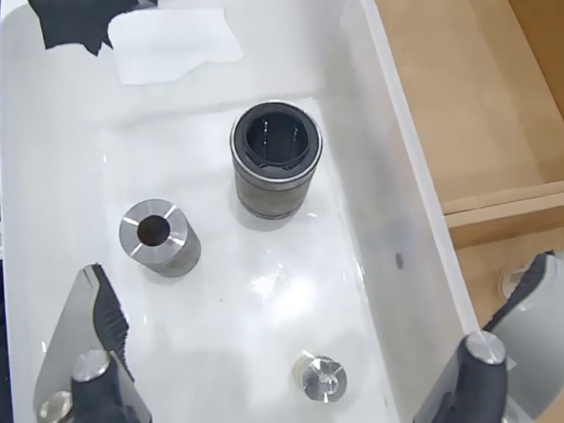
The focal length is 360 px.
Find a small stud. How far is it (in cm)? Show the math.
Position in the image: (321, 377)
Edges: (314, 401), (325, 355)
Size in pixels = sqrt((325 - 314)^2 + (401 - 355)^2) = 47 px
Actual size ≈ 2.5 cm
Distance = focal length * actual size / size in pixels = 360 * 2.5 / 47 = 19.1 cm
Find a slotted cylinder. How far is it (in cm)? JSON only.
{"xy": [160, 238], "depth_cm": 21.0}
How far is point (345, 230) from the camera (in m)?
0.265
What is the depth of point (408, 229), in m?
0.189
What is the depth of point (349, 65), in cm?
22.4
